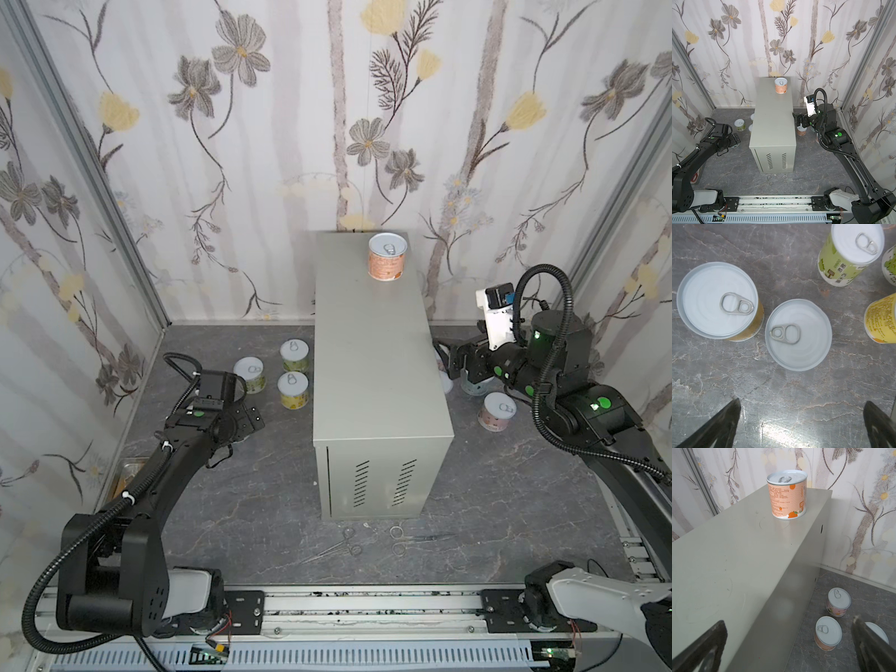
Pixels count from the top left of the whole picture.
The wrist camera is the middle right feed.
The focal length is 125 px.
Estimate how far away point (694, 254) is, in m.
0.183
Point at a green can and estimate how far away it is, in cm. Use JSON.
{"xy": [850, 249], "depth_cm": 16.1}
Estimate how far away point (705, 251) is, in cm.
18.6
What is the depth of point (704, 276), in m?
0.128
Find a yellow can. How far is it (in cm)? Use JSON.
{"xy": [717, 301], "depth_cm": 12.9}
